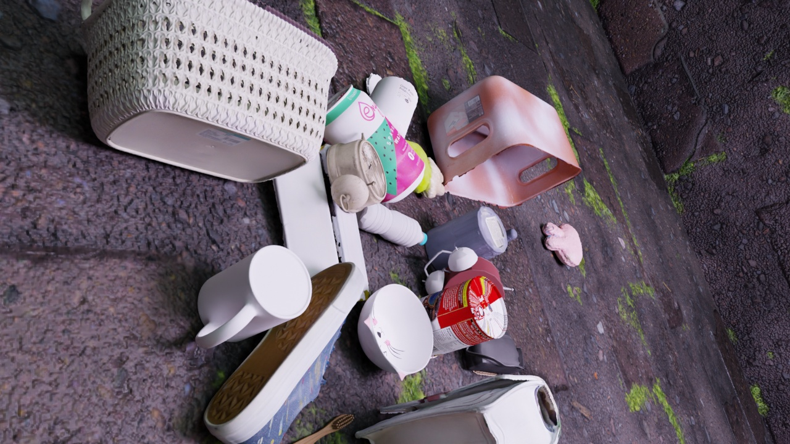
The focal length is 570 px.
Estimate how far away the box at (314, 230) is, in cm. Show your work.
Edges: (277, 177), (368, 290)
Real size ~ 18.1 cm
Size in pixels = sqrt((368 - 277)**2 + (290 - 177)**2) = 145 px
Depth = focal length * real size / size in pixels = 570 * 18.1 / 145 = 71.2 cm
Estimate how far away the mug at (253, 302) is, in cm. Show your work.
Edges: (195, 340), (312, 288)
Real size ~ 12.4 cm
Size in pixels = sqrt((312 - 195)**2 + (340 - 288)**2) = 128 px
Depth = focal length * real size / size in pixels = 570 * 12.4 / 128 = 55.2 cm
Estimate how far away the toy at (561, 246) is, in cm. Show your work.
Edges: (566, 223), (566, 265)
Real size ~ 9.4 cm
Size in pixels = 265 - 223 = 42 px
Depth = focal length * real size / size in pixels = 570 * 9.4 / 42 = 127.6 cm
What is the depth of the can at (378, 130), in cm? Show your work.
Edges: (329, 99), (414, 189)
Real size ~ 17.8 cm
Size in pixels = sqrt((414 - 329)**2 + (189 - 99)**2) = 124 px
Depth = focal length * real size / size in pixels = 570 * 17.8 / 124 = 81.8 cm
